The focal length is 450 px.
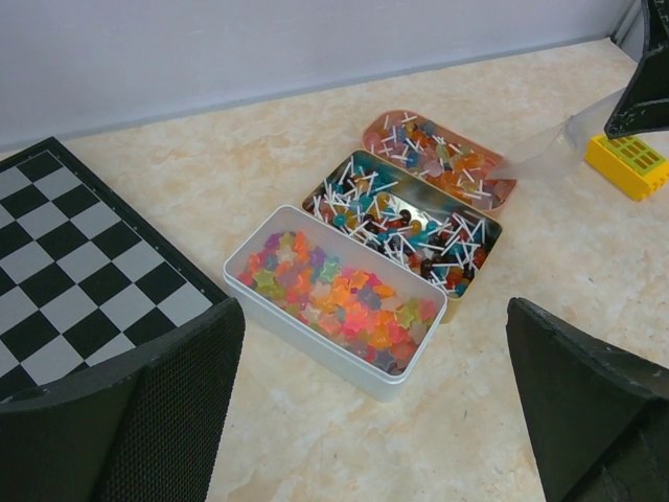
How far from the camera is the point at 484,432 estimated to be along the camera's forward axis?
39.2cm

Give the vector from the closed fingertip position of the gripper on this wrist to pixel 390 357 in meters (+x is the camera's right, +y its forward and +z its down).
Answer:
(0.038, 0.260, 0.077)

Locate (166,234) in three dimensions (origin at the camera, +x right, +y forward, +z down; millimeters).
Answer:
(-179, 503, -17)

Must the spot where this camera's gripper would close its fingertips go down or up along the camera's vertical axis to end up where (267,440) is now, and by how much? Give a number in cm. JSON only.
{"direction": "down", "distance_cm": 14.1}

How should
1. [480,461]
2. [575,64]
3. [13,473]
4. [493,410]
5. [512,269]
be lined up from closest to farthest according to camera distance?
1. [13,473]
2. [480,461]
3. [493,410]
4. [512,269]
5. [575,64]

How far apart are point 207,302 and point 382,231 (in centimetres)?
19.2

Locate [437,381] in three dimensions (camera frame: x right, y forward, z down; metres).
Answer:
(0.097, 0.417, 0.122)

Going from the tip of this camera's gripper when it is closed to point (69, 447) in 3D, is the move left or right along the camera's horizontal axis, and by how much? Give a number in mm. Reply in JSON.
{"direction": "left", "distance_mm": 51}

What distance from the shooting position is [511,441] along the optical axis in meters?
0.388

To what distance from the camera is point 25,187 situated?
0.507 metres

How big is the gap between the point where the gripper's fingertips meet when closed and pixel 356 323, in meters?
0.288

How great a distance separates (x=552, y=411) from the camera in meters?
0.106

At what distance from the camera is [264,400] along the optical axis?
0.406 meters

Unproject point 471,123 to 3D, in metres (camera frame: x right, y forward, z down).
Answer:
(0.195, 0.624, -0.180)

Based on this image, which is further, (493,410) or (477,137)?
(477,137)

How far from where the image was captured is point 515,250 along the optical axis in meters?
0.504

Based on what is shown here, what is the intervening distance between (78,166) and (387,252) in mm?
357

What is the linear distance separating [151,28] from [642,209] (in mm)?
641

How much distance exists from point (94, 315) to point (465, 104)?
0.539 m

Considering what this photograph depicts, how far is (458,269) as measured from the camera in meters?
0.466

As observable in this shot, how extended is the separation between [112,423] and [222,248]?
0.427 m

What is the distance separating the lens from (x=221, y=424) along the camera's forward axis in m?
0.129

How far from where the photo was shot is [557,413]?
0.104 metres

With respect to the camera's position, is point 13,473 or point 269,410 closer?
point 13,473

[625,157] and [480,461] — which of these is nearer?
[480,461]

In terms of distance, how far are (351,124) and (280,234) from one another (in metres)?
0.224

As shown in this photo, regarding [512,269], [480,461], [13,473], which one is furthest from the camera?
[512,269]
